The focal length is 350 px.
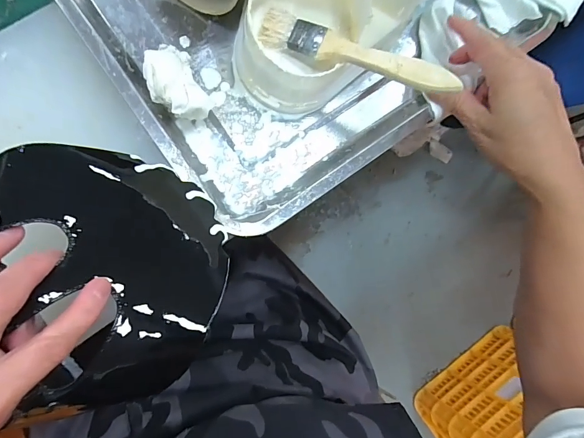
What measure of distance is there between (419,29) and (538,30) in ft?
0.38

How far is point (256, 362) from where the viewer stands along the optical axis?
1.154ft

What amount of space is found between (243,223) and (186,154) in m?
0.07

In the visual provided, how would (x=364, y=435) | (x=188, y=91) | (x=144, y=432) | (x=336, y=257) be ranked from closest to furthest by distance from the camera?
(x=364, y=435), (x=188, y=91), (x=144, y=432), (x=336, y=257)

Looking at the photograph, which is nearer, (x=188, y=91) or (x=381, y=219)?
(x=188, y=91)

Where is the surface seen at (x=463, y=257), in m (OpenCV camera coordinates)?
(0.561, 0.127, 1.169)

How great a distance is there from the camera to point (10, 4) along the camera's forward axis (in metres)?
0.32

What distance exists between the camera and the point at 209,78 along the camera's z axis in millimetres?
298

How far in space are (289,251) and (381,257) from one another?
316 millimetres

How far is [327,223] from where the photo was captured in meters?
1.12

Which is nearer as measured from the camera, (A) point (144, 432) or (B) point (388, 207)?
(A) point (144, 432)

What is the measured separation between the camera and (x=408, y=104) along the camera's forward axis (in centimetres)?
32.8

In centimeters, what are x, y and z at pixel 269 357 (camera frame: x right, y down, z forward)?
(-2.4, 14.5, 35.7)

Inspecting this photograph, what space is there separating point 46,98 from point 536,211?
395 mm

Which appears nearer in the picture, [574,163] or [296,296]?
[574,163]

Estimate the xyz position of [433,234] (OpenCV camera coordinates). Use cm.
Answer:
(47.0, 5.2, 118.3)

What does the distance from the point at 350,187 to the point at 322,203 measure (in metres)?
0.11

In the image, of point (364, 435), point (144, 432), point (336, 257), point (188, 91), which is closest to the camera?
point (364, 435)

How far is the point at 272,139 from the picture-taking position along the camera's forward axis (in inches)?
12.05

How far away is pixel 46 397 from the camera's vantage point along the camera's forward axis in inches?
7.39

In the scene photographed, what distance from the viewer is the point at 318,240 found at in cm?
111.7

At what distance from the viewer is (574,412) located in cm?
21.8

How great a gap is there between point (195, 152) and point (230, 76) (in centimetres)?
7.3
